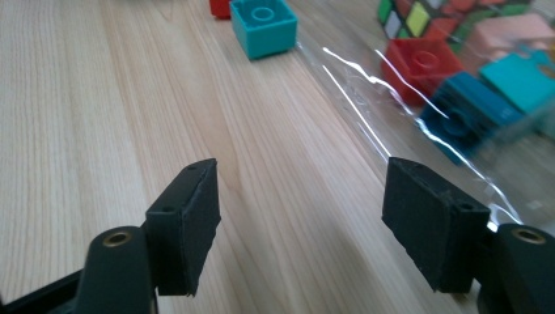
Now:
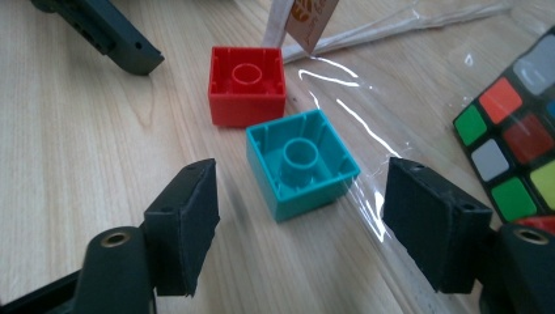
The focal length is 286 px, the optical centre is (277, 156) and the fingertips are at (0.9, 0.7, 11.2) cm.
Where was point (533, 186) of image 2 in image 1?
[408, 28]
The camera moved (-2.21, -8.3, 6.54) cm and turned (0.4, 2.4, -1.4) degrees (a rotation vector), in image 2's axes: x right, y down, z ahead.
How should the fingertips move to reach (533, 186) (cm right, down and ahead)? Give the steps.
Same point in image 1: (408, 28)
Lens distortion: small
With the camera's turn undone = (408, 28) rotated by (-0.4, -2.4, 1.4) degrees = (396, 36)
Parallax in y = 36 − 186 = -150 px
Pixels from centre = 36 − 156 = -120 px
Depth = (focal length × move down − pixels from centre × move ahead) ÷ parallax = (286 × (-8.3) − (-120) × 6.54) ÷ (-150) = (-2373.8 − (-784.8)) ÷ (-150) = -1589 ÷ (-150) = 10.6 cm
Right of the camera = (x − centre x) × depth ÷ focal length = (533 − 277) × 10.6 ÷ 286 = 9.5 cm
Down from the camera = (y − centre y) × depth ÷ focal length = (186 − 156) × 10.6 ÷ 286 = 1.1 cm
From the fingertips = (right, down, depth) − fingertips = (9.5, 1.1, 10.6) − (0.9, 0.7, 11.2) = (8.6, 0.4, -0.6) cm
If I closed now, would that point be between the fingertips? no
